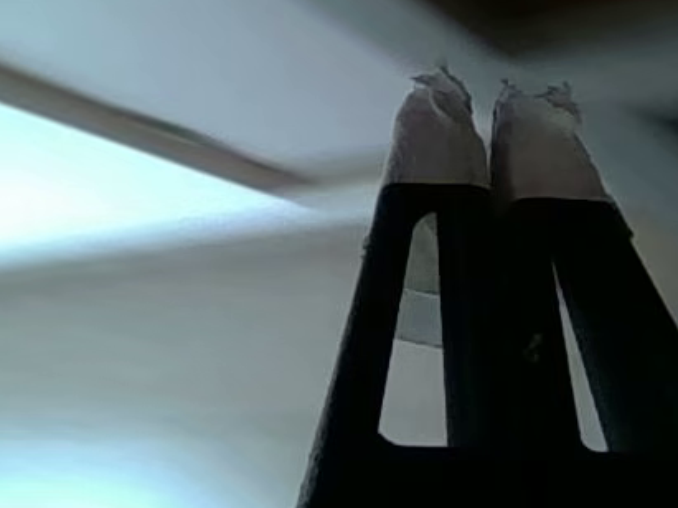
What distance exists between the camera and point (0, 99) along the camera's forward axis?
1.107 m

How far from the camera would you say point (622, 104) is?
1.680 feet

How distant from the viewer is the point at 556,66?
0.486 meters

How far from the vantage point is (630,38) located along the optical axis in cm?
46.5

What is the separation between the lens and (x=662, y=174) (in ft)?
2.017

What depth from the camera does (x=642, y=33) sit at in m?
0.462

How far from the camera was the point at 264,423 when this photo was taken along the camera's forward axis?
5.786 ft

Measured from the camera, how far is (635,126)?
0.540 meters

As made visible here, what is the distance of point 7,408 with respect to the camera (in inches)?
83.44
